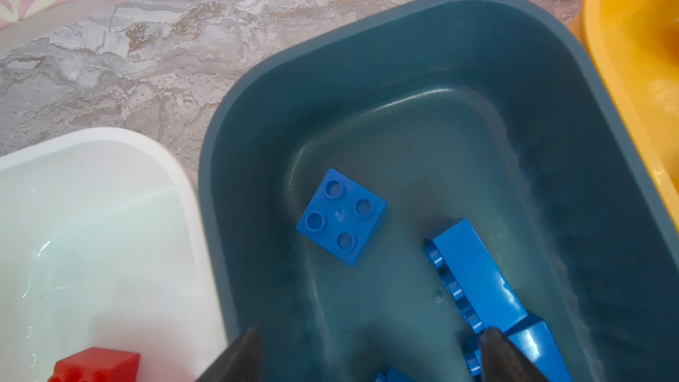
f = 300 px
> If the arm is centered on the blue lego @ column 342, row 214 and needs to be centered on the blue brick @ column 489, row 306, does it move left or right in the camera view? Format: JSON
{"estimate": "right"}
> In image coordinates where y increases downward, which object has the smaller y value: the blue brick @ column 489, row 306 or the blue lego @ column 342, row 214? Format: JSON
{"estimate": "the blue lego"}
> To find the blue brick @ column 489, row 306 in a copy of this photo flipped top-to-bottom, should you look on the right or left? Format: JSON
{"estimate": "right"}
